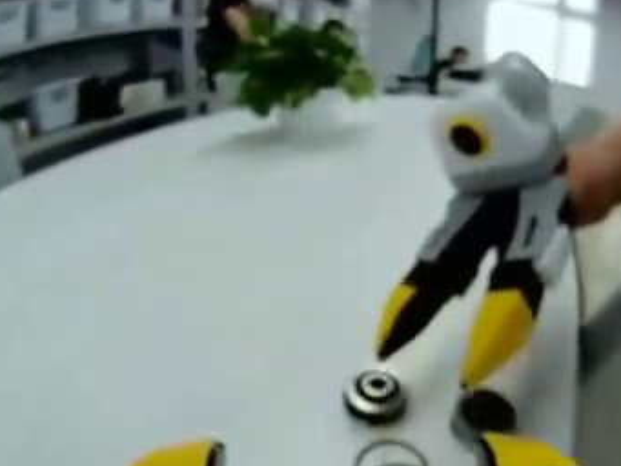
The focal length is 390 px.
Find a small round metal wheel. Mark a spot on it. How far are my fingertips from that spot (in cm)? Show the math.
Where the fingertips would meet: at (351, 443), depth ~ 11.6 cm
Small round metal wheel: at (374, 397), depth ~ 23.6 cm
Forward = object depth - fingertip depth = 23.6 - 11.6 = 12.0 cm
Right of the fingertips ~ 1.8 cm
Down from the fingertips ~ 2.8 cm
Straight-line distance = sqrt(forward**2 + right**2 + down**2) = sqrt(12.0**2 + 1.8**2 + 2.8**2) = 12.5 cm
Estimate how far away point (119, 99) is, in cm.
192.2
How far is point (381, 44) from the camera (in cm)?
420.2
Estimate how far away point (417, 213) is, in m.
0.53
